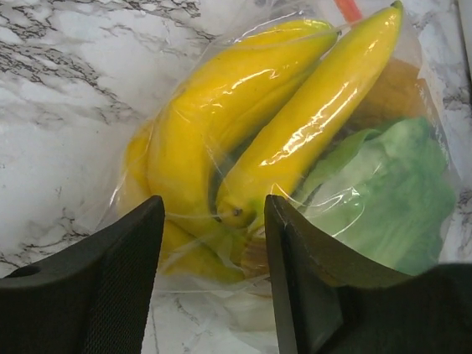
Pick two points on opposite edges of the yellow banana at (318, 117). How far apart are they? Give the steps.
Physical size: about 2.9 cm
Edges: (293, 97), (336, 131)
Size in pixels = sqrt((336 - 293)^2 + (131 - 97)^2) = 55 px
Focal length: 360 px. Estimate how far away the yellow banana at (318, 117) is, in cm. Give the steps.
Depth = focal length * physical size / size in pixels = 360 * 2.9 / 55 = 19.0 cm
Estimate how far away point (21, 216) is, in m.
0.19
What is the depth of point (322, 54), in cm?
21.0
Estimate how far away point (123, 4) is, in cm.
23.1
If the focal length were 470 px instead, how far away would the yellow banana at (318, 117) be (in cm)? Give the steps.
Depth = focal length * physical size / size in pixels = 470 * 2.9 / 55 = 24.8 cm
